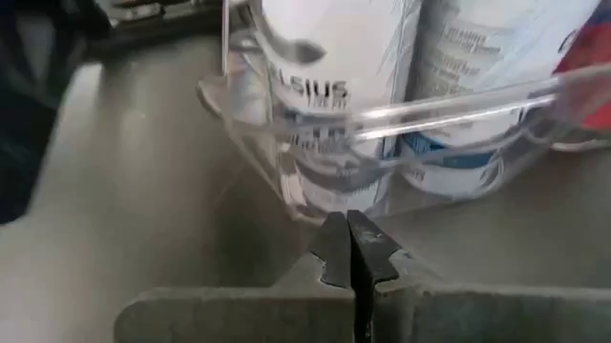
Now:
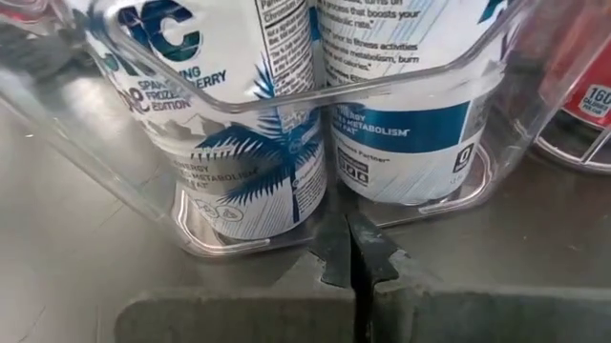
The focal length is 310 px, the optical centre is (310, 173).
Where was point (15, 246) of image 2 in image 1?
[162, 204]
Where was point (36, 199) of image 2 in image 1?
[160, 171]
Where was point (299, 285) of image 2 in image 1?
on the gripper
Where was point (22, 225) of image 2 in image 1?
[159, 189]
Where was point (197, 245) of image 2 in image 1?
[290, 202]
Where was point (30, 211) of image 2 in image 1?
[159, 179]
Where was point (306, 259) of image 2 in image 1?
on the gripper
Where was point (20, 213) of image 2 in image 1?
[154, 181]
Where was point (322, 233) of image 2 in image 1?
on the gripper
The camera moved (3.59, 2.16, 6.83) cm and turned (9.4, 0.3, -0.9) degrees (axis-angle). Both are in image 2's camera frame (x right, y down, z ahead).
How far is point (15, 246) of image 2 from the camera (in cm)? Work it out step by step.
Same point in image 1: (162, 204)
Lens distortion: small
Corrected for the turn = (162, 204) rotated by (-9.4, -0.3, 0.9) degrees = (155, 254)
Disparity in x = 155 − 15 = 140 px
Pixels from centre = 155 − 310 = -155 px
Depth = (focal length × move right − pixels from centre × move ahead) / disparity = (310 × 3.59 − (-155) × 6.83) / 140 = (1112.9 − (-1058.65)) / 140 = 2171.55 / 140 = 15.5 cm
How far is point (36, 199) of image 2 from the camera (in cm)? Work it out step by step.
Same point in image 1: (160, 171)
Lens distortion: small
Corrected for the turn = (160, 171) rotated by (-9.4, -0.3, 0.9) degrees = (156, 220)
Disparity in x = 156 − 36 = 120 px
Pixels from centre = 156 − 310 = -154 px
Depth = (focal length × move right − pixels from centre × move ahead) / disparity = (310 × 3.59 − (-154) × 6.83) / 120 = (1112.9 − (-1051.82)) / 120 = 2164.72 / 120 = 18.0 cm
